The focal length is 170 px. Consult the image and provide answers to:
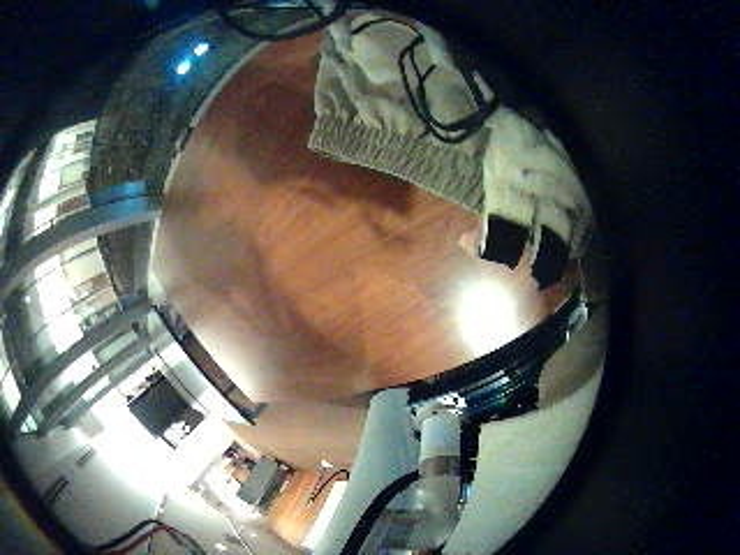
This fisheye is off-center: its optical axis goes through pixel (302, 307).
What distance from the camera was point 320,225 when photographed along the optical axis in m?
0.206

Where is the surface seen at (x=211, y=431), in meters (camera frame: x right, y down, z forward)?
(-3.251, 4.517, 5.015)

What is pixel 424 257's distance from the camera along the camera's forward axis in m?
0.168

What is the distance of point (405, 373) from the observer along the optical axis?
246 mm

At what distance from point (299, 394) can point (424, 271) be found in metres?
0.374

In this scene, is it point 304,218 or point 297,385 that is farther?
point 297,385

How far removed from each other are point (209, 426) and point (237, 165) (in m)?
7.268

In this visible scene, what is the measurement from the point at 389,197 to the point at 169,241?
0.489 metres

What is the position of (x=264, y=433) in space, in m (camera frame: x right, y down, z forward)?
(-0.753, 2.641, 3.087)

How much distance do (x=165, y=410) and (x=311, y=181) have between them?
17.605 ft

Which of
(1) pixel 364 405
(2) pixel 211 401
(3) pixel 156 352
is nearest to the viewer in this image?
(2) pixel 211 401

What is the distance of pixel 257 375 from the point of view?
44.8 cm

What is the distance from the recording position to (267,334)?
347 mm

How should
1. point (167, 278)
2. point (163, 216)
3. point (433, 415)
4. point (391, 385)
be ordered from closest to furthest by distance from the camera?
1. point (391, 385)
2. point (433, 415)
3. point (163, 216)
4. point (167, 278)

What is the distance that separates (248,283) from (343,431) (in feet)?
7.184

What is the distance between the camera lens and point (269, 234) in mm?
242

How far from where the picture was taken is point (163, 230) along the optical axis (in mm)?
362

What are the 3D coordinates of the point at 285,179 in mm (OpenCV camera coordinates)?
(-20, -169, 194)

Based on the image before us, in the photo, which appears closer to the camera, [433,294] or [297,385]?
[433,294]

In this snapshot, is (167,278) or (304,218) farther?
(167,278)

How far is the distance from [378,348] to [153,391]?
4892 millimetres

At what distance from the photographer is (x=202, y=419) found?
4679 mm

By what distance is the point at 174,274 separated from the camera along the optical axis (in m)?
0.420
